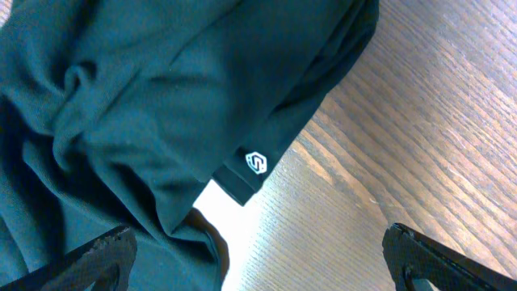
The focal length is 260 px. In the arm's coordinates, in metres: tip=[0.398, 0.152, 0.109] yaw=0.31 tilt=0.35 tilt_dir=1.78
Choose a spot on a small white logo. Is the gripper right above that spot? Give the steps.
Small white logo: at (257, 161)
Spot straight below the gripper: (254, 174)
Offset right in the image: about 0.003 m
Offset up in the image: about 0.010 m
Image right, in the arm's axes = (cos(yaw), sin(yaw)) = (cos(0.31), sin(0.31)) = (0.952, 0.305)
Image up, in the arm's axes = (-sin(yaw), cos(yaw)) = (-0.305, 0.952)
Move = offset right * image right + offset up * image up = 0.003 * (0.952, 0.305) + 0.010 * (-0.305, 0.952) = (0.000, 0.010) m
New position = tip + move = (0.398, 0.152) + (0.000, 0.010) = (0.398, 0.162) m
Distance to move = sqrt(0.000^2 + 0.010^2) = 0.010 m
Lined up (within 0.02 m)? 0.010 < 0.02, so yes
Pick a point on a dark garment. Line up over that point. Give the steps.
Dark garment: at (157, 87)
Spot straight below the gripper: (254, 174)
Offset right in the image: about -0.067 m
Offset up in the image: about 0.062 m
Image right, in the arm's axes = (cos(yaw), sin(yaw)) = (cos(0.31), sin(0.31)) = (0.952, 0.305)
Image up, in the arm's axes = (-sin(yaw), cos(yaw)) = (-0.305, 0.952)
Move = offset right * image right + offset up * image up = -0.067 * (0.952, 0.305) + 0.062 * (-0.305, 0.952) = (-0.083, 0.039) m
New position = tip + move = (0.398, 0.152) + (-0.083, 0.039) = (0.315, 0.191) m
Distance to move = sqrt((-0.083)^2 + 0.039^2) = 0.092 m
Lined up to begin with (within 0.02 m)? 0.092 >= 0.02, so no
